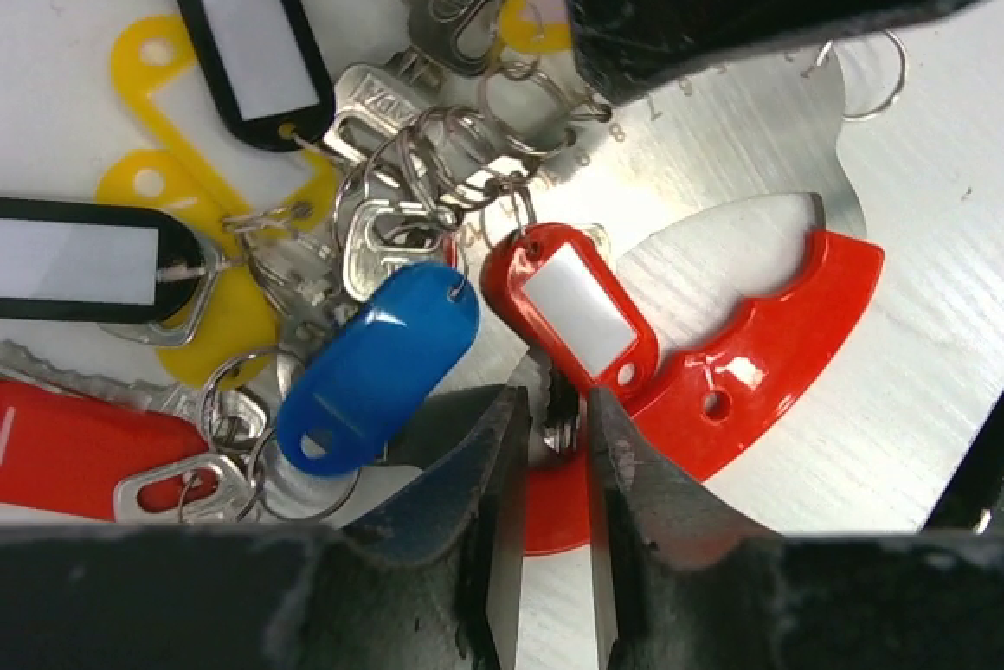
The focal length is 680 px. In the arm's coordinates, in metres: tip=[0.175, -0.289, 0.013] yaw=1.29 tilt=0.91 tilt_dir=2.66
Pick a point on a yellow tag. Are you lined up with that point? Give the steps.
Yellow tag: at (148, 177)
Where the gripper would land if lowered vertically: (550, 399)
Offset right in the image ≈ -0.081 m
Offset up in the image ≈ 0.046 m
Image right, in the arm's axes = (cos(yaw), sin(yaw)) = (cos(1.29), sin(1.29)) = (0.277, 0.961)
Image up, in the arm's axes = (-sin(yaw), cos(yaw)) = (-0.961, 0.277)
Move = offset right · image right + offset up · image up = -0.081 · (0.277, 0.961) + 0.046 · (-0.961, 0.277) = (-0.067, -0.065) m
Target = tip + move = (0.175, -0.289) + (-0.067, -0.065) = (0.108, -0.354) m
Distance to move = √((-0.067)² + (-0.065)²) = 0.093 m
Lined up (within 0.02 m)? 0.093 ≥ 0.02, so no
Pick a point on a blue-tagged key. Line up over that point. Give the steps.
Blue-tagged key: at (374, 374)
Where the gripper would land if lowered vertically: (550, 399)
Offset right in the image ≈ -0.038 m
Offset up in the image ≈ 0.008 m
Image right, in the arm's axes = (cos(yaw), sin(yaw)) = (cos(1.29), sin(1.29)) = (0.277, 0.961)
Image up, in the arm's axes = (-sin(yaw), cos(yaw)) = (-0.961, 0.277)
Move = offset right · image right + offset up · image up = -0.038 · (0.277, 0.961) + 0.008 · (-0.961, 0.277) = (-0.018, -0.034) m
Target = tip + move = (0.175, -0.289) + (-0.018, -0.034) = (0.157, -0.323) m
Distance to move = √((-0.018)² + (-0.034)²) = 0.038 m
Lined up before the move (within 0.02 m)? 0.038 ≥ 0.02, so no
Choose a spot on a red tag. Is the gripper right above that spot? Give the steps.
Red tag: at (66, 445)
Where the gripper would land if lowered vertically: (550, 399)
Offset right in the image ≈ -0.094 m
Offset up in the image ≈ -0.004 m
Image right, in the arm's axes = (cos(yaw), sin(yaw)) = (cos(1.29), sin(1.29)) = (0.277, 0.961)
Image up, in the arm's axes = (-sin(yaw), cos(yaw)) = (-0.961, 0.277)
Move = offset right · image right + offset up · image up = -0.094 · (0.277, 0.961) + (-0.004) · (-0.961, 0.277) = (-0.022, -0.091) m
Target = tip + move = (0.175, -0.289) + (-0.022, -0.091) = (0.153, -0.380) m
Distance to move = √((-0.022)² + (-0.091)²) = 0.094 m
Lined up (within 0.02 m)? 0.094 ≥ 0.02, so no
